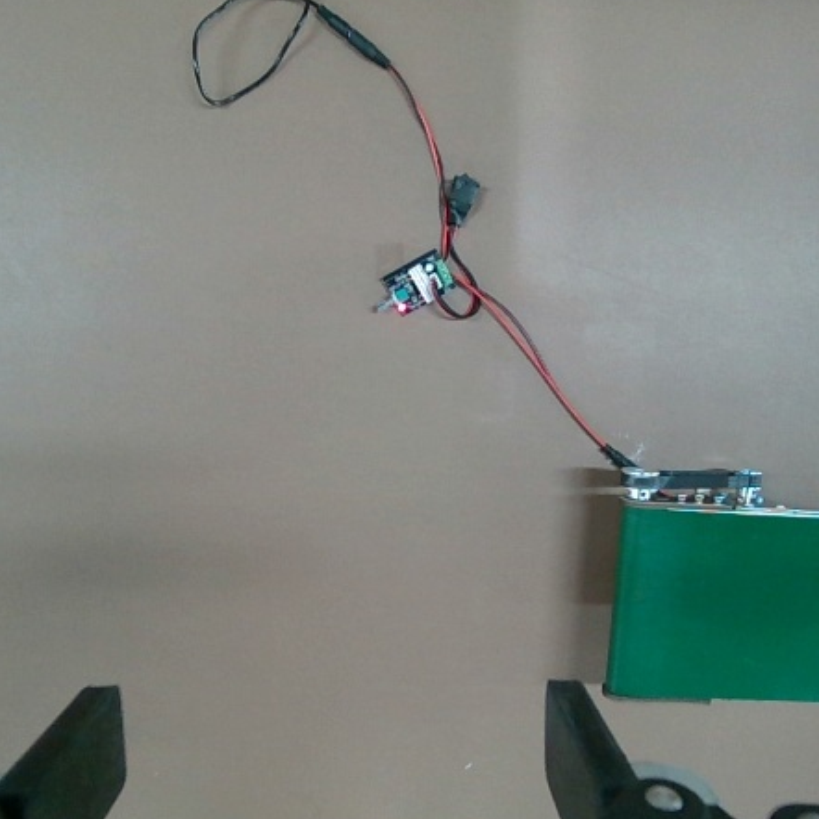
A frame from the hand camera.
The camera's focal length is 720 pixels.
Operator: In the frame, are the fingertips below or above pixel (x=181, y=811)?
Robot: above
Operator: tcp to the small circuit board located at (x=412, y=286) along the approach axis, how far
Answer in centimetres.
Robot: 41.8 cm
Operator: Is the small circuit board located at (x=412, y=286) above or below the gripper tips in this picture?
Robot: above
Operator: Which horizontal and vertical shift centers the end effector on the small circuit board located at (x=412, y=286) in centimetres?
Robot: 3.2 cm to the right, then 13.9 cm up
